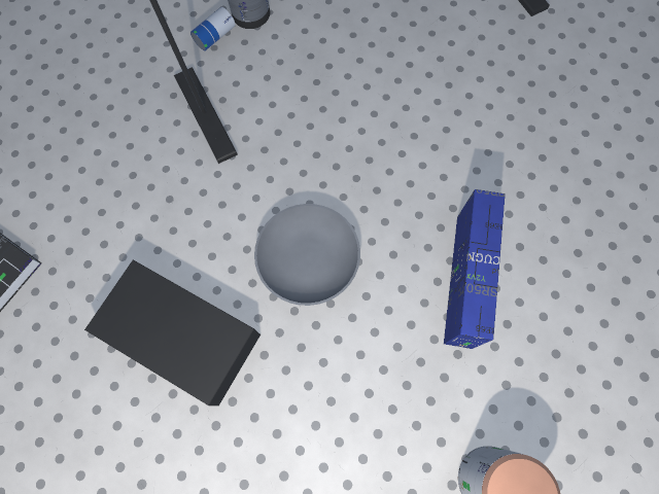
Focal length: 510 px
[request] More than 88 centimeters between the camera and the box at (174, 333)?
[reply] No.
[request] depth from camera for point (466, 451)
[centimeters] No need to be exact.
[reply] 59 centimeters.
[request] What's the range from the camera to the bowl at (307, 254) (centimeters)? No need to be exact.
[reply] 66 centimeters.
